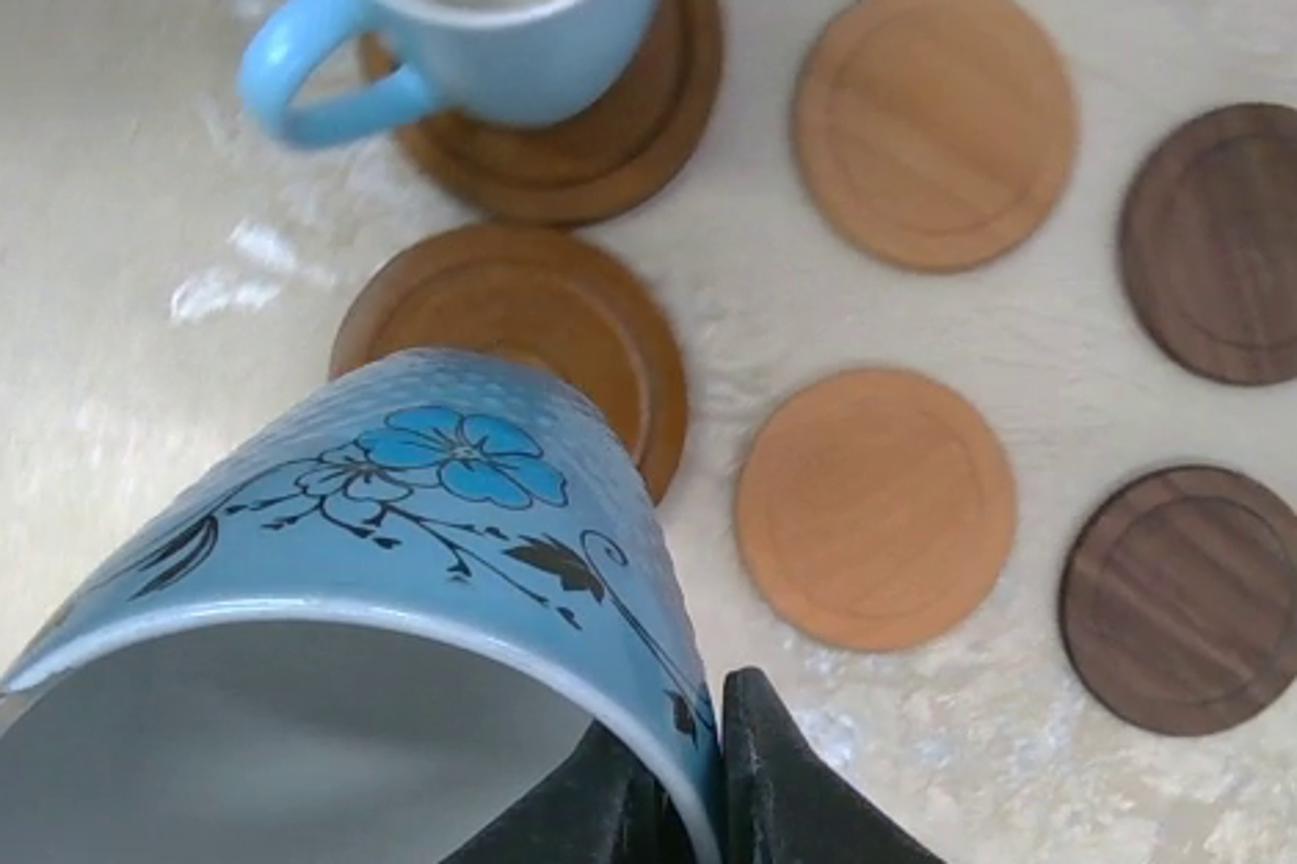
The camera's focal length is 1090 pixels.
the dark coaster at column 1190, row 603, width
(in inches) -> Looks like 3.5in.
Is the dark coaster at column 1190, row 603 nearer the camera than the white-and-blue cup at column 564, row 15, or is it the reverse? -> The white-and-blue cup is closer.
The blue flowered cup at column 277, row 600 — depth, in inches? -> The blue flowered cup at column 277, row 600 sits about 3.7in away.
